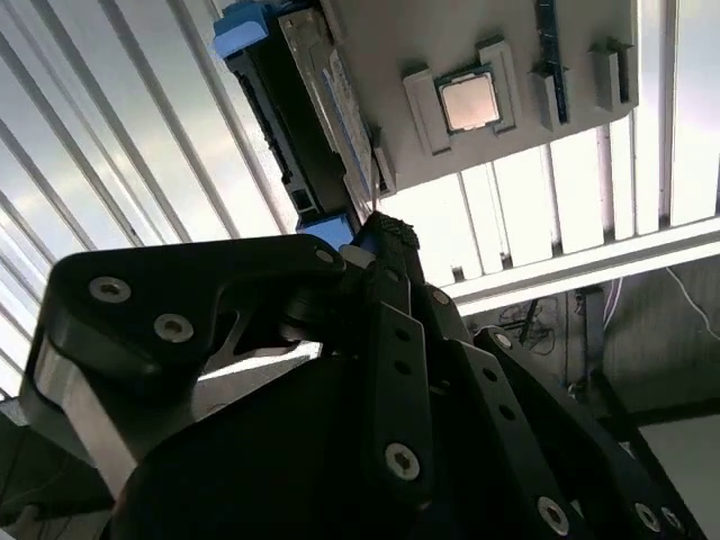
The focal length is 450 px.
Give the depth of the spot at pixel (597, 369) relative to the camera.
1.49 meters from the camera.
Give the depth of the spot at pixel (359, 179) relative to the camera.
0.18 meters from the camera.
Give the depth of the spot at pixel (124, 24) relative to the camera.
0.28 meters from the camera.
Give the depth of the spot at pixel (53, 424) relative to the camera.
0.08 meters from the camera.
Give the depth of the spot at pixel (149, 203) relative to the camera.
0.34 meters from the camera.
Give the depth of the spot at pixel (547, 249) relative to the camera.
0.35 meters from the camera.
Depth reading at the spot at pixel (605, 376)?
1.53 meters, roughly.
